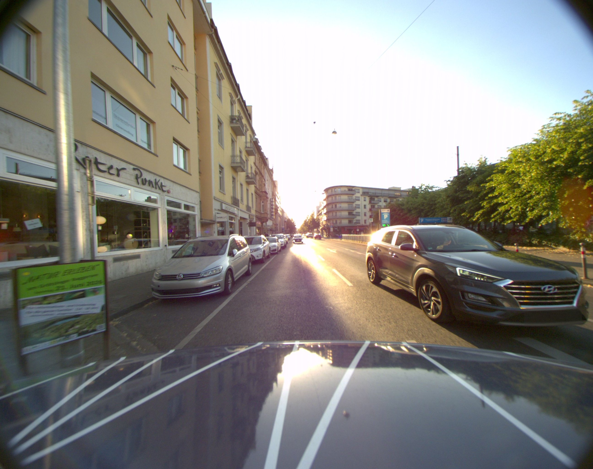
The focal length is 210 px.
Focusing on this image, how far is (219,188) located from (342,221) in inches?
2391

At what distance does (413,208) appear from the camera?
114ft

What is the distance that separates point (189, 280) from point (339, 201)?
71.5 metres

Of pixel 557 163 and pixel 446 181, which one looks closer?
pixel 557 163

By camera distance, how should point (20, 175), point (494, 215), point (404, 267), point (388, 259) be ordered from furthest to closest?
point (494, 215) → point (20, 175) → point (388, 259) → point (404, 267)

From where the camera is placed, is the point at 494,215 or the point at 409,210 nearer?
the point at 494,215

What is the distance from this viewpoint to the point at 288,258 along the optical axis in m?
14.6

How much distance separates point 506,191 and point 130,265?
23.8 metres

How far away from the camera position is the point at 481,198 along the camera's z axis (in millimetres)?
19238

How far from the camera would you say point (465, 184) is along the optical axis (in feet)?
71.8

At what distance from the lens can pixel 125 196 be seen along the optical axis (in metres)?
7.86

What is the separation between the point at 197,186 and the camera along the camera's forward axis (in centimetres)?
1342

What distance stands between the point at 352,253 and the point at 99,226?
14981 mm

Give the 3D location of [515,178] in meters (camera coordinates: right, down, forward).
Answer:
(15.04, -4.05, 14.36)

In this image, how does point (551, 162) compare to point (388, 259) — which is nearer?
point (388, 259)

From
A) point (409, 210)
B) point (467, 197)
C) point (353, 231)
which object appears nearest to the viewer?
point (467, 197)

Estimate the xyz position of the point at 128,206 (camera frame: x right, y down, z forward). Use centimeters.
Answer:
(-648, -116, 799)

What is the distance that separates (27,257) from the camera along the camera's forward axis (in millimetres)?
6332

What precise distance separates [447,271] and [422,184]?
6107 centimetres

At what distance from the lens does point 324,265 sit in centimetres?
1082

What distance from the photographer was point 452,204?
22.5 metres

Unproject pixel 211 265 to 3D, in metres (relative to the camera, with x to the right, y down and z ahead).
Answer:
(-2.22, 0.73, 5.38)

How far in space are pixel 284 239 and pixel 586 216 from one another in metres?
21.1
